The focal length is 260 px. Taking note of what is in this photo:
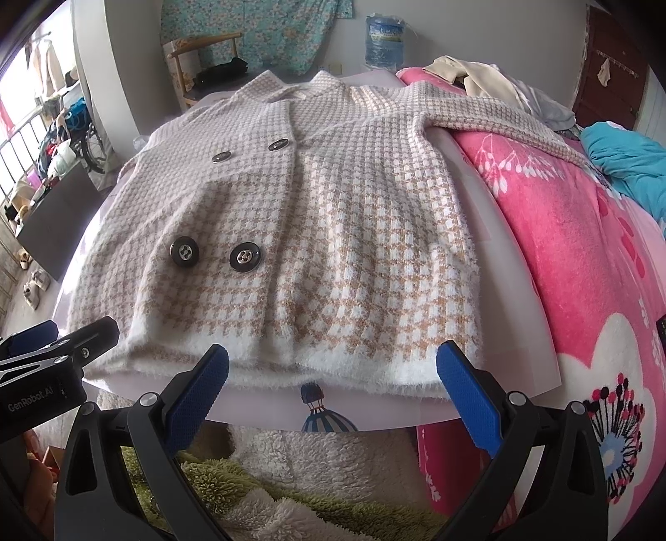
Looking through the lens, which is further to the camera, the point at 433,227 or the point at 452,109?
the point at 452,109

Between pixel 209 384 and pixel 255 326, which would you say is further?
pixel 255 326

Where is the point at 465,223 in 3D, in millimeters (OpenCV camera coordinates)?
(125, -48, 212)

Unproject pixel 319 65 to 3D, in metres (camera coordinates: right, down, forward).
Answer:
(-0.085, -1.508, 1.394)

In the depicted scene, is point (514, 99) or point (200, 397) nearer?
point (200, 397)

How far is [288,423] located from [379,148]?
30.6 centimetres

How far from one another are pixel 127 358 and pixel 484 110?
0.617 m

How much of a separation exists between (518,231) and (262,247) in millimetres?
282

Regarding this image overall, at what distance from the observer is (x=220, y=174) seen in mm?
266

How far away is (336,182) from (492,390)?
219 millimetres

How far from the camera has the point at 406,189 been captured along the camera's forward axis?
24.9 centimetres

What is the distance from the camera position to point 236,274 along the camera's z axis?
0.194 metres

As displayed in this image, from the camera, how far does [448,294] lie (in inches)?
6.75

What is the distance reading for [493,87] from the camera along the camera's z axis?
15.49 inches

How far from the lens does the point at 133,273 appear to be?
201 millimetres

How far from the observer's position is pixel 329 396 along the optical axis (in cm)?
16.5

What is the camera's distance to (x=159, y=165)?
311 millimetres
